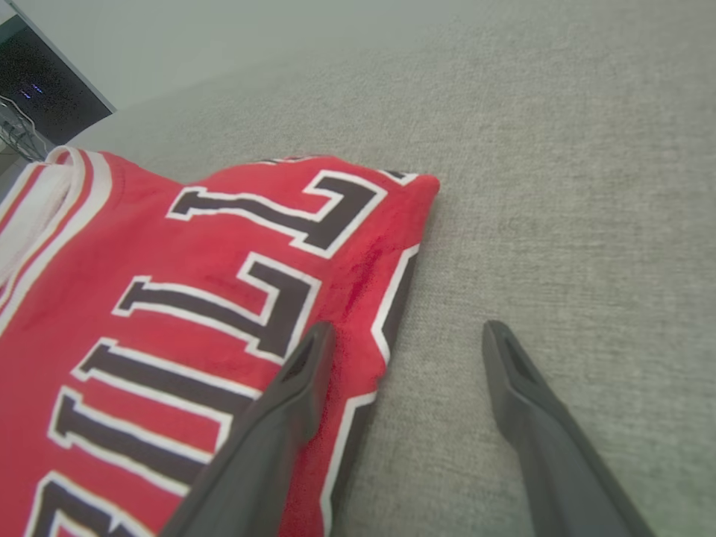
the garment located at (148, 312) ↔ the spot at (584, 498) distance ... 110 mm
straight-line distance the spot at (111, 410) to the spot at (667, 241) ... 148 mm
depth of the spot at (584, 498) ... 55 mm
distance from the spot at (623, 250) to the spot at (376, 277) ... 69 mm
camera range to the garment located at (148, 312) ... 105 mm
